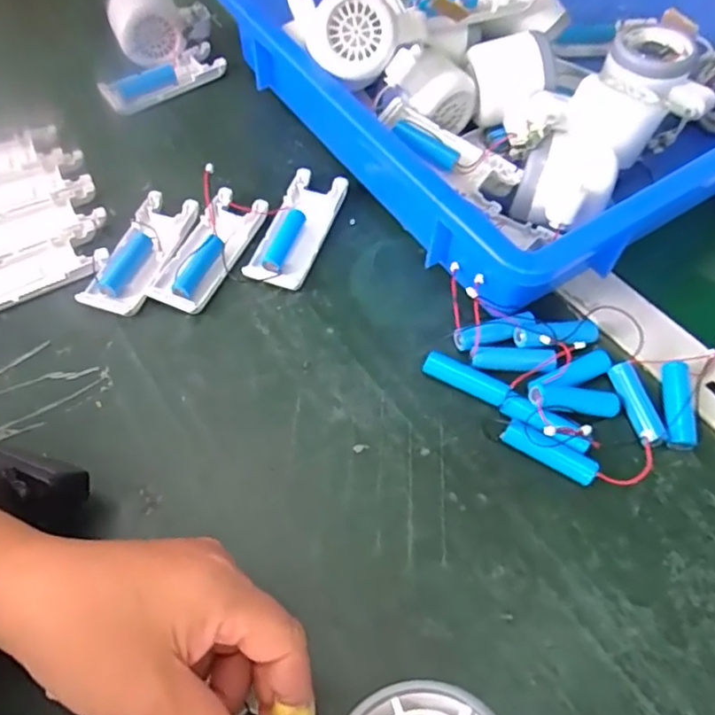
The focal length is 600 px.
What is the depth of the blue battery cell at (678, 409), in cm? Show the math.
Opposite edges: (675, 360), (683, 448)
Actual span ≈ 5.0 cm
Span in pixels = √((683 - 675)² + (448 - 360)²) = 88 px
Depth = focal length × actual span / span in pixels = 600 × 5.0 / 88 = 34.1 cm
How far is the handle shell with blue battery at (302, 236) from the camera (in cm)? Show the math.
Opposite edges: (340, 176), (283, 288)
Actual span ≈ 8.9 cm
Span in pixels = √((340 - 283)² + (288 - 176)²) = 126 px
Depth = focal length × actual span / span in pixels = 600 × 8.9 / 126 = 42.4 cm
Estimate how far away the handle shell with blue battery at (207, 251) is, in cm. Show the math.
Opposite edges: (258, 199), (179, 310)
Actual span ≈ 9.4 cm
Span in pixels = √((258 - 179)² + (310 - 199)²) = 136 px
Depth = focal length × actual span / span in pixels = 600 × 9.4 / 136 = 41.5 cm
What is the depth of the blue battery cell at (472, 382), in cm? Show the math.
Opposite edges: (425, 359), (507, 398)
Actual span ≈ 5.4 cm
Span in pixels = √((507 - 425)² + (398 - 359)²) = 91 px
Depth = focal length × actual span / span in pixels = 600 × 5.4 / 91 = 35.6 cm
